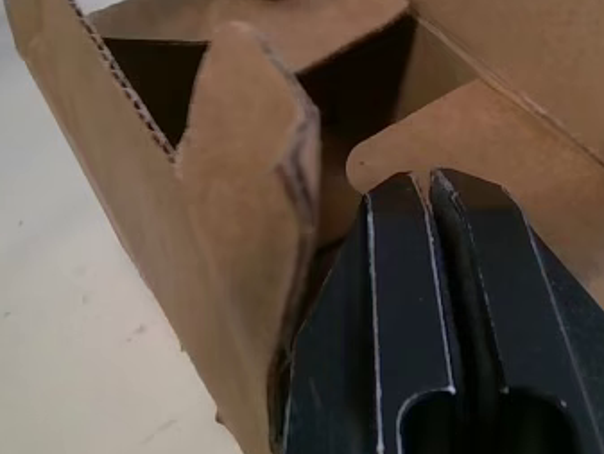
- What's the length of the vector from the surface at (219,15) to the surface at (386,96)?
- Straight line: 1.7 inches.
- The surface at (303,0) and the surface at (452,148): which of them is farther from the lens?
- The surface at (303,0), by depth.
- Depth of the surface at (255,237) from the viewer?
- The surface at (255,237) sits about 2.8 inches away.
- Measure how much further back the surface at (219,15) is relative to the surface at (239,316).
- Approximately 2.4 inches.
- What is the distance between the surface at (255,237) and the surface at (411,52), measured point to point?
- I get 3.4 inches.
- If I'm looking through this camera, how far away is the surface at (386,96)?
- Depth: 6.3 inches.
- Where along the depth axis is the surface at (411,52), counting from the camera?
- Its depth is about 5.7 inches.
